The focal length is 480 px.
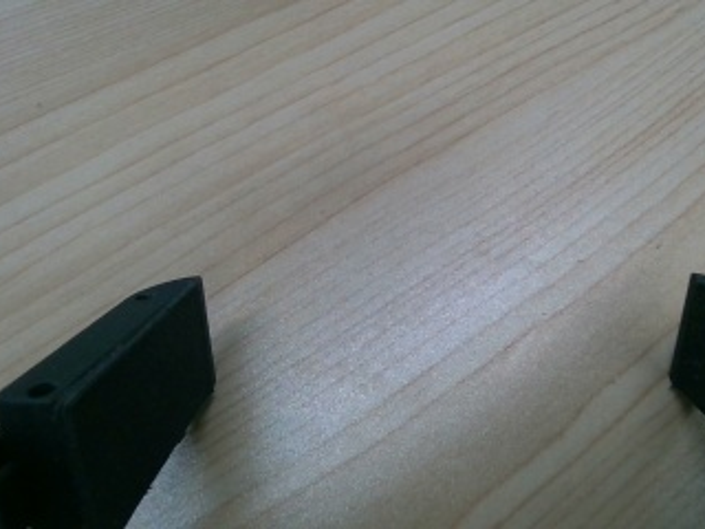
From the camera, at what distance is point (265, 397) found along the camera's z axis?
126 millimetres

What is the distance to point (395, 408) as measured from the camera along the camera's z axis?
0.12 m

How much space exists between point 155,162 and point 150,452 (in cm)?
11.4

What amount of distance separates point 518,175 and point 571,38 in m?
0.07

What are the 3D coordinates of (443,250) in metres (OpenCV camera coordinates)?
(0.028, -0.004, 0.142)

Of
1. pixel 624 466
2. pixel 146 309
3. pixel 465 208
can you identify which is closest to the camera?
pixel 146 309

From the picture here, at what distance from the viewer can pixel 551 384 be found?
121mm

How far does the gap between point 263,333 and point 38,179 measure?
98 millimetres

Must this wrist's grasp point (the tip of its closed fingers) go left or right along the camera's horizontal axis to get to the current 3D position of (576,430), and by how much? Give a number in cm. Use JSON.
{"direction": "right", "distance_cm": 3.7}

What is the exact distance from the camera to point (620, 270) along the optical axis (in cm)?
13.4

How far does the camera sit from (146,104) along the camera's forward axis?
0.18 meters

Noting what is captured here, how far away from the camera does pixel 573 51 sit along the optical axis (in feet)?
0.58

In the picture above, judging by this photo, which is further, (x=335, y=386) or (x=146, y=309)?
(x=335, y=386)

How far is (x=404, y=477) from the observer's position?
115 millimetres

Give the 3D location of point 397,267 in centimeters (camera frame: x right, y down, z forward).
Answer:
(1.3, 0.1, 14.1)

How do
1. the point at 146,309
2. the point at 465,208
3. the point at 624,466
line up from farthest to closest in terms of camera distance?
1. the point at 465,208
2. the point at 624,466
3. the point at 146,309

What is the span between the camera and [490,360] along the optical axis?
12.6cm

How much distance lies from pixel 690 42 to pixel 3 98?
0.858ft

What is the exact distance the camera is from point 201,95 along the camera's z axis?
0.18 metres

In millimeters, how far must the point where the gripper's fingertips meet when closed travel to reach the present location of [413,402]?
30

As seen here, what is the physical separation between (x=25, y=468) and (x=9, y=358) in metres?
0.09

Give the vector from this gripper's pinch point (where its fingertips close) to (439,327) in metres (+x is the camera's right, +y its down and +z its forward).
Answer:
(0.006, 0.010, 0.019)

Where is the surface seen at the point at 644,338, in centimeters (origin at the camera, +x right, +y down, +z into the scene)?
(8.0, 2.0, 12.4)

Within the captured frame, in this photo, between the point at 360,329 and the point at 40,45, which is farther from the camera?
the point at 40,45

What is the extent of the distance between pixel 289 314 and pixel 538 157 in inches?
3.77

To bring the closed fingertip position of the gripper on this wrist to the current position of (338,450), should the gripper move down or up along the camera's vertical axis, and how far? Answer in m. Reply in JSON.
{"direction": "down", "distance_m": 0.038}

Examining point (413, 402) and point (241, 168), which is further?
point (241, 168)
